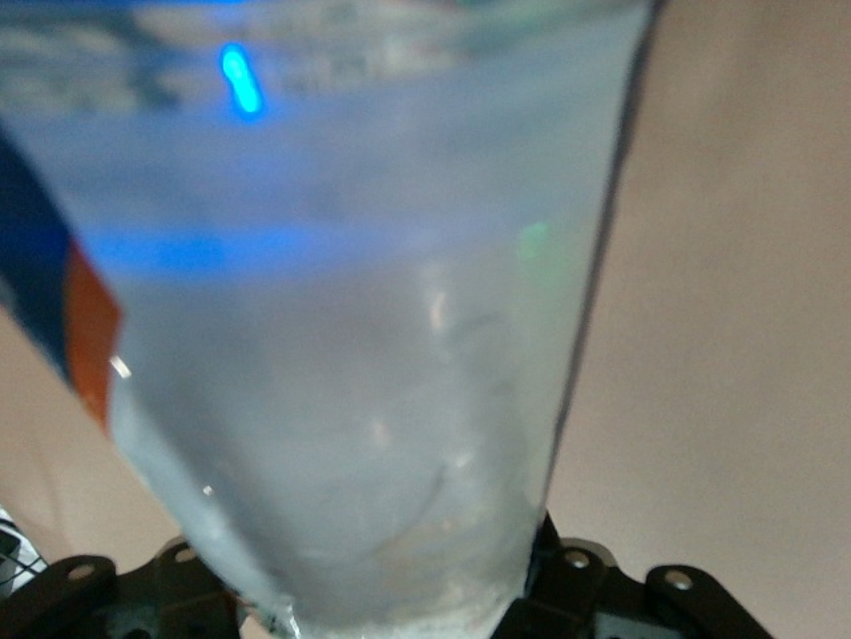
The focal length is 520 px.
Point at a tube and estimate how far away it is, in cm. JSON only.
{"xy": [359, 334], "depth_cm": 19.8}
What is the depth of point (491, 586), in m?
0.119
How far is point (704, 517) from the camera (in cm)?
29.9
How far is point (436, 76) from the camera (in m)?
0.174
